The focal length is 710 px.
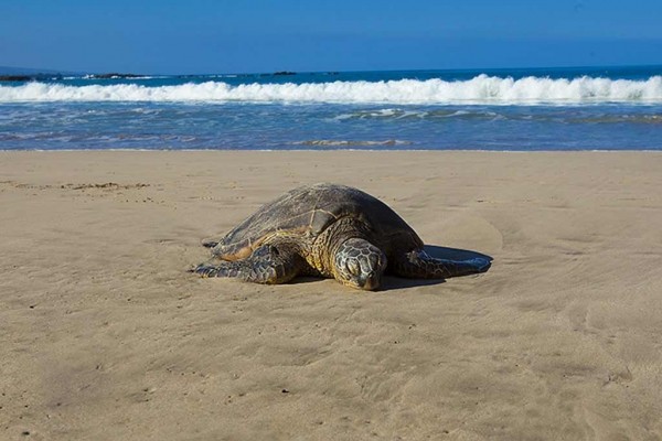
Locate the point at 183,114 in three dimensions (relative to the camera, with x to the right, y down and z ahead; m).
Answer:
(-5.56, -4.02, 26.64)

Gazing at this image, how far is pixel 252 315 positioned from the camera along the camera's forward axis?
451 centimetres

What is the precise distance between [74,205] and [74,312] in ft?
13.5

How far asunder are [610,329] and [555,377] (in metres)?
0.86

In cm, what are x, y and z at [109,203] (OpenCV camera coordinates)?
(-268, -21, 856)

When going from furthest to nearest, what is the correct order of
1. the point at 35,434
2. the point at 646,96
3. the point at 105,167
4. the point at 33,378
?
the point at 646,96 → the point at 105,167 → the point at 33,378 → the point at 35,434

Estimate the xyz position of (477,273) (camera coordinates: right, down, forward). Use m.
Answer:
(1.13, 0.41, 5.46)

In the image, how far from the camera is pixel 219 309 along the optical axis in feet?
15.2

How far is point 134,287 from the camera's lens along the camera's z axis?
5.19 m

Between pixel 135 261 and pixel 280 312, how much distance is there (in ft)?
6.15

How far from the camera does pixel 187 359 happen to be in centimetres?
378

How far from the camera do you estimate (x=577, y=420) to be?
304 cm

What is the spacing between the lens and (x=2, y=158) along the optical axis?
45.1 feet

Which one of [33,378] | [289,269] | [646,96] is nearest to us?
[33,378]

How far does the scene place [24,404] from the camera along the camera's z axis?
10.7 feet

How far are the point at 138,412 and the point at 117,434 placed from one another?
21cm

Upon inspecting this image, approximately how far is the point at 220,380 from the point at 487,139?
13.7 metres

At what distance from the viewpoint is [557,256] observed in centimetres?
588

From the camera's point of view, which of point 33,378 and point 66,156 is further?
point 66,156

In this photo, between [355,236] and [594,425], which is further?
[355,236]

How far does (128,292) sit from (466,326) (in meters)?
2.40

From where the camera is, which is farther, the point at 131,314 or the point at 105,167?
the point at 105,167

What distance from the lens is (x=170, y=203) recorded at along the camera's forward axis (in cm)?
857
